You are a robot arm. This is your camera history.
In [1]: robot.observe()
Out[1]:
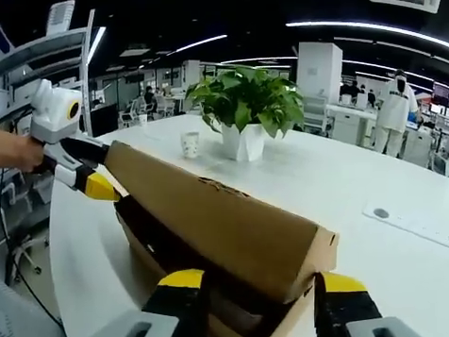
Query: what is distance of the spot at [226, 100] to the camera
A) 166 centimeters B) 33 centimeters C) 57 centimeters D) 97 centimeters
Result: C)
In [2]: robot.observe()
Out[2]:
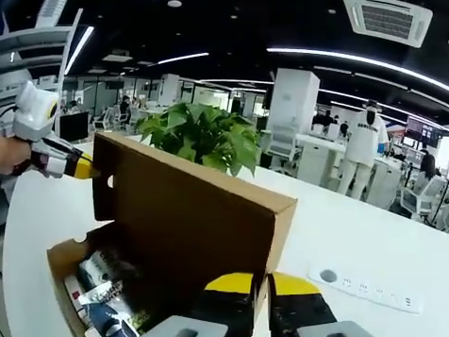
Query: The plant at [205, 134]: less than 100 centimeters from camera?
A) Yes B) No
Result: A)
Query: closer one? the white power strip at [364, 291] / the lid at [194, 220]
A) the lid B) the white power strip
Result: A)
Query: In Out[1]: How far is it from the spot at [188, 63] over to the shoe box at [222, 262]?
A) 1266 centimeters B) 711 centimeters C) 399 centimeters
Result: B)
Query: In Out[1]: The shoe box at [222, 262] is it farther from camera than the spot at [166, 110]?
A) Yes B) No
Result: B)
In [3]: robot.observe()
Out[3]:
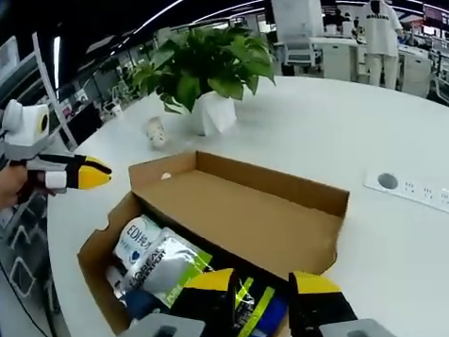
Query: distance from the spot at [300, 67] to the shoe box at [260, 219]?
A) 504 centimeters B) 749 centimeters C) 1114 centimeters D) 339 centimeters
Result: D)
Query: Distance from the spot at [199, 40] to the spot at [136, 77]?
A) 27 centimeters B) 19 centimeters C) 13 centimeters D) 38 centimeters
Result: B)
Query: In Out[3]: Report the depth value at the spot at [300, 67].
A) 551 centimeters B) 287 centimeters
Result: B)
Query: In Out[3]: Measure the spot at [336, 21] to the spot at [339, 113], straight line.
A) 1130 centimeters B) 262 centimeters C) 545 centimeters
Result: C)
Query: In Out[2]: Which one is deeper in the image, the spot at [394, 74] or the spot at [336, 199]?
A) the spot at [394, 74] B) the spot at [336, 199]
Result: A)
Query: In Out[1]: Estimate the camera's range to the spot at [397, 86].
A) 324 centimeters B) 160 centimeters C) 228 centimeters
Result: B)
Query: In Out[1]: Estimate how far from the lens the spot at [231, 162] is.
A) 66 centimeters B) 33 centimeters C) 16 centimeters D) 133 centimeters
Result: A)
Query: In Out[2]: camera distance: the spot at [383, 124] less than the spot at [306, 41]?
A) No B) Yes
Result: B)
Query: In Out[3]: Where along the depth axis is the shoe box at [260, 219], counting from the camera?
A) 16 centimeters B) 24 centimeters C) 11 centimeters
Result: B)
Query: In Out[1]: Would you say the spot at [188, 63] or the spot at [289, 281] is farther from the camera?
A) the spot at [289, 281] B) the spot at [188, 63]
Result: B)
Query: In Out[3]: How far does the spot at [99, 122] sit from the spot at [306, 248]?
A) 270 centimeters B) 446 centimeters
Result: A)
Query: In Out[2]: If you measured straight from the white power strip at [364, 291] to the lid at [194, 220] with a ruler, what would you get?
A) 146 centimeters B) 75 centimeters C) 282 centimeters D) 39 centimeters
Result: D)
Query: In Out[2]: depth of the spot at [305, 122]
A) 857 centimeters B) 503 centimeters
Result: B)
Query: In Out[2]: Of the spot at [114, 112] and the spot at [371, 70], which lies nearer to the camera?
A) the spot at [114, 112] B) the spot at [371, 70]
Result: B)
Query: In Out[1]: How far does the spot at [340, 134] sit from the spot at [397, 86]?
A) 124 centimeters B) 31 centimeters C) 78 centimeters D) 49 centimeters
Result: A)
